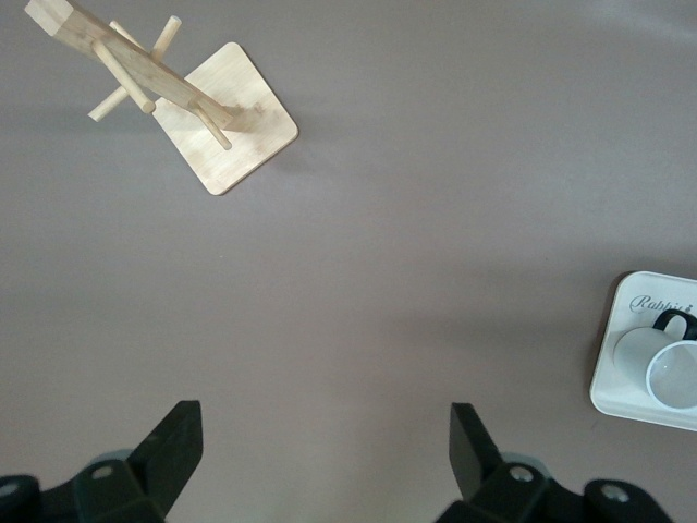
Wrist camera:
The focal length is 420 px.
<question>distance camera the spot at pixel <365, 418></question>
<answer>66.0 centimetres or so.</answer>
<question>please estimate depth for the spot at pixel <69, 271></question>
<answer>It's about 65.7 centimetres away.</answer>
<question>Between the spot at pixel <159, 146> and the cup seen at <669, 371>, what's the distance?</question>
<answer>About 82.7 centimetres apart.</answer>
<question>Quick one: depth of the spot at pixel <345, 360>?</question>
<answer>Roughly 65.0 centimetres from the viewpoint.</answer>
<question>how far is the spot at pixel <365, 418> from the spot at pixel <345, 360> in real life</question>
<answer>10.0 centimetres or so.</answer>
